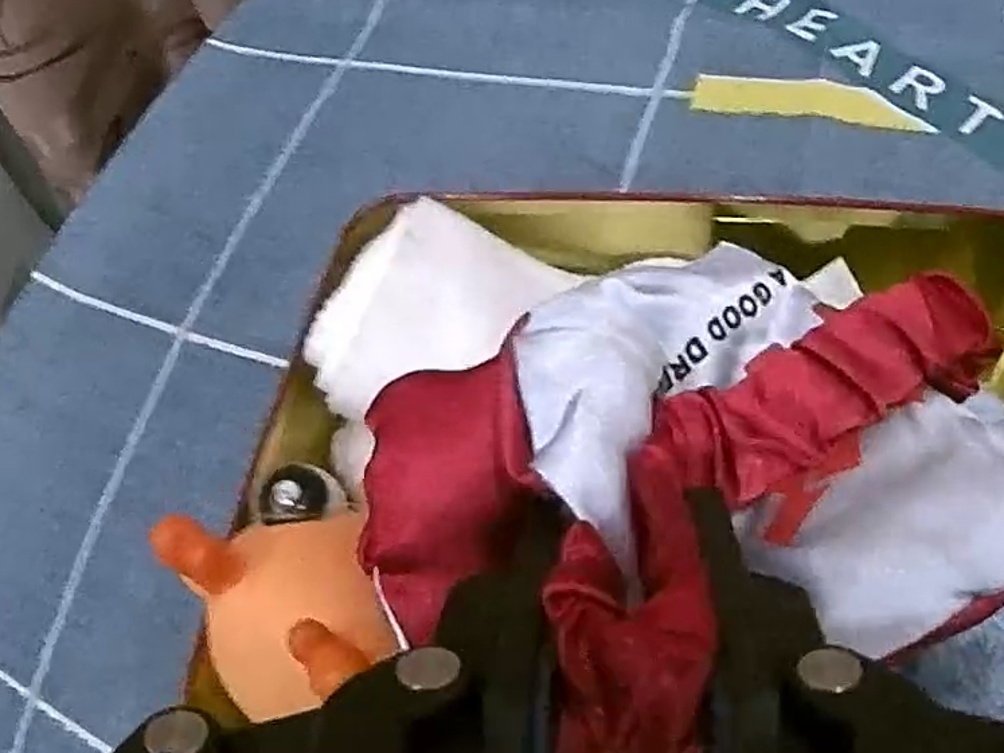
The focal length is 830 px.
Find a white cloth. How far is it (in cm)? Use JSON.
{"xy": [420, 289], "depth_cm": 17.2}
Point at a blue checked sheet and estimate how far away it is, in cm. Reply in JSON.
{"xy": [500, 34], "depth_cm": 30.5}
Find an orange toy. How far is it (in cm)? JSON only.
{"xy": [292, 592], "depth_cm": 11.3}
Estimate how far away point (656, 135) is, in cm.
26.6
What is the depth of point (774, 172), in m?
0.25
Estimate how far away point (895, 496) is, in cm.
11.2
